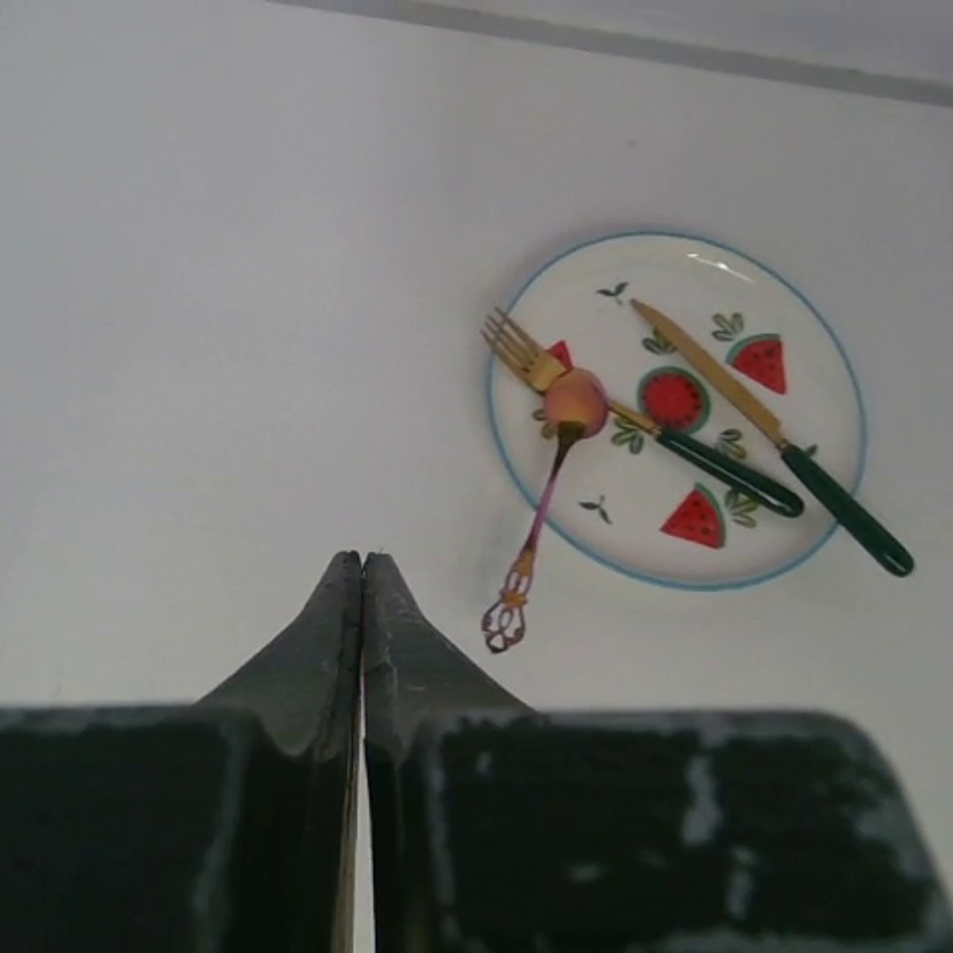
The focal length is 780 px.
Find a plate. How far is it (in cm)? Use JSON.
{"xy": [634, 507], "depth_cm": 40.6}
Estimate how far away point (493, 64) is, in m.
0.495
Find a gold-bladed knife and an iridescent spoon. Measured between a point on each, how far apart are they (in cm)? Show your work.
Gold-bladed knife: pixel (854, 517), depth ≈ 38.4 cm
Iridescent spoon: pixel (576, 408), depth ≈ 40.5 cm
Offset in the image plane ≈ 14.6 cm
Depth offset = 40.5 - 38.4 = 2.1 cm
Straight-line distance = sqrt(offset in the image plane^2 + depth offset^2) = sqrt(14.6^2 + 2.1^2) = 14.8 cm
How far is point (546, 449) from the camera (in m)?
0.415
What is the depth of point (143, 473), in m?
0.400
